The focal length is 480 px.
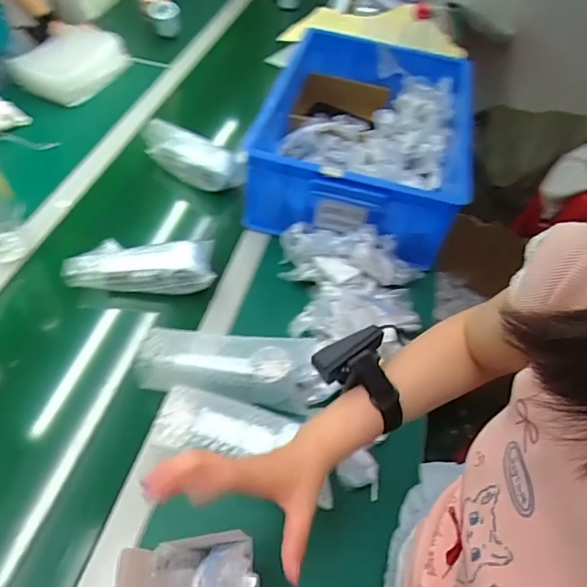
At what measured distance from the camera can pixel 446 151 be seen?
87.7 centimetres

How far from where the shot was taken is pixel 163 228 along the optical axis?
103.4cm

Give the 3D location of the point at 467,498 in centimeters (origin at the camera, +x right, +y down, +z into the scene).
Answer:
(10.5, 12.4, 29.2)

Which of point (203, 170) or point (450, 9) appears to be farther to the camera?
point (450, 9)

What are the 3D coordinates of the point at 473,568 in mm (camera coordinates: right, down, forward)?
(98, 150, 264)

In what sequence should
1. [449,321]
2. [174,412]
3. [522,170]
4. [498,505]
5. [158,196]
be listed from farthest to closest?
[522,170]
[158,196]
[174,412]
[449,321]
[498,505]

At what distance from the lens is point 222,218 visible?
945 mm

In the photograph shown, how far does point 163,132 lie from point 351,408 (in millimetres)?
691

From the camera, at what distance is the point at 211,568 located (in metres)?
0.364

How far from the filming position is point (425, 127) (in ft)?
2.954

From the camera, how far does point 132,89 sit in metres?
1.146

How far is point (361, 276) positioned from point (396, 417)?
31.5cm

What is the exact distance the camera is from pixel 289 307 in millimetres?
761

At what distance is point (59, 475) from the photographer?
1.113m

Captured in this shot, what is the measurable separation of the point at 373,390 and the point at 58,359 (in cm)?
80.3

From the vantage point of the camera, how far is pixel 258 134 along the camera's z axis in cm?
90.8

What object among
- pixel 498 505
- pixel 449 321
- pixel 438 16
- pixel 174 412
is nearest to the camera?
pixel 498 505

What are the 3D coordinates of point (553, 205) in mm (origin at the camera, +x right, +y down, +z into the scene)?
(745, -254, 1386)

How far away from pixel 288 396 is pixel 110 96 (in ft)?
2.823

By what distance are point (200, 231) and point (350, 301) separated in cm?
46.1

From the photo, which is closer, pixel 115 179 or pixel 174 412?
pixel 174 412

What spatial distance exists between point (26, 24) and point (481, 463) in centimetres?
132.4

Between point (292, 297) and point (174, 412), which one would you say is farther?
point (292, 297)
